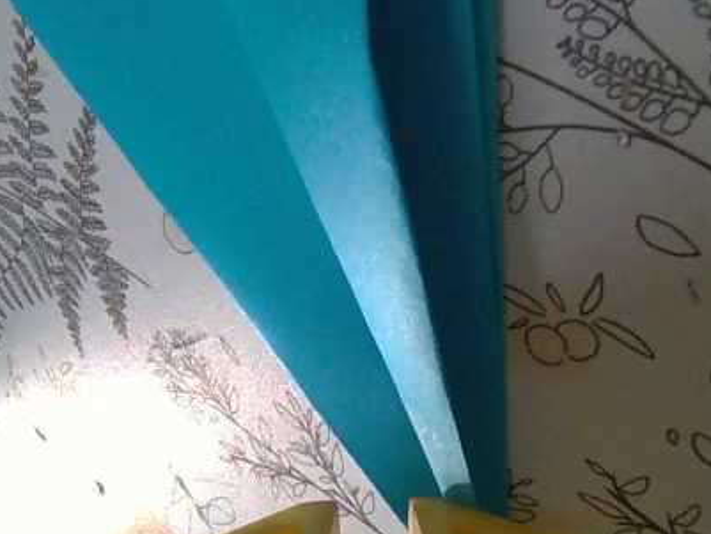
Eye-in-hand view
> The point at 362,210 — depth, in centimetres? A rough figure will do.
8
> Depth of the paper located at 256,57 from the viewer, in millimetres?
88
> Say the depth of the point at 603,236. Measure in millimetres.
72
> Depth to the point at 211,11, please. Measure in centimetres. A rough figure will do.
9
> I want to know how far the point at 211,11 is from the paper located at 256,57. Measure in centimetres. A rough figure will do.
1
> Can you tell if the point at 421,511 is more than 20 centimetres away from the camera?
nope
